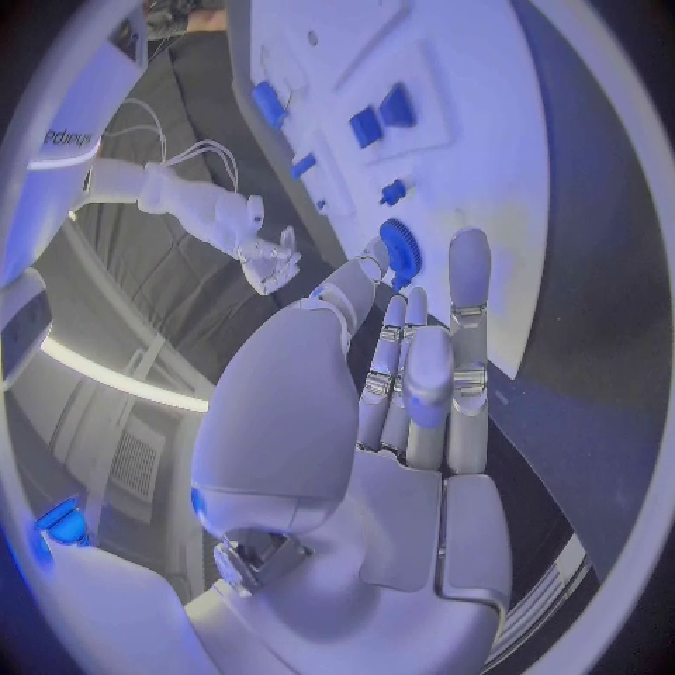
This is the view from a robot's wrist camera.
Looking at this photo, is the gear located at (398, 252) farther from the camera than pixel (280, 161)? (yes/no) no
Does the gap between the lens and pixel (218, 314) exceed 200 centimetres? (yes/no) no
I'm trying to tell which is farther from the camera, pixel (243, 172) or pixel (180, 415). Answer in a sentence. As for pixel (243, 172) and pixel (180, 415), the farther away is pixel (180, 415).
